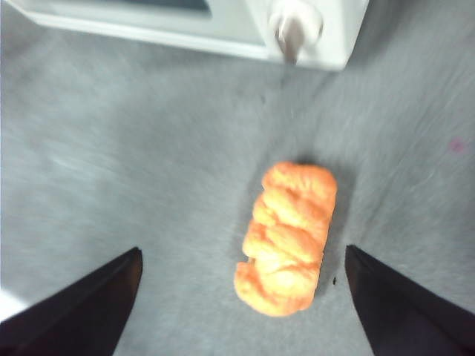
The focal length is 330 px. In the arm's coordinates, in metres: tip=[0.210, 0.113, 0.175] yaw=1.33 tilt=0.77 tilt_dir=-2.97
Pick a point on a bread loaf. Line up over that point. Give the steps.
Bread loaf: pixel (287, 236)
Spot straight below the gripper: (303, 271)
Error right in the image ≈ -0.008 m
Error up in the image ≈ 0.022 m
Image right, in the arm's axes = (cos(yaw), sin(yaw)) = (cos(1.33), sin(1.33)) = (0.238, 0.971)
Image up, in the arm's axes = (-sin(yaw), cos(yaw)) = (-0.971, 0.238)
Move = error right * image right + error up * image up = -0.008 * (0.238, 0.971) + 0.022 * (-0.971, 0.238) = (-0.023, -0.003) m
Target = tip + move = (0.210, 0.113) + (-0.023, -0.003) = (0.187, 0.110) m
Length of the move = sqrt((-0.023)^2 + (-0.003)^2) = 0.023 m
Lined up before the move (within 0.02 m)? 0.023 >= 0.02, so no
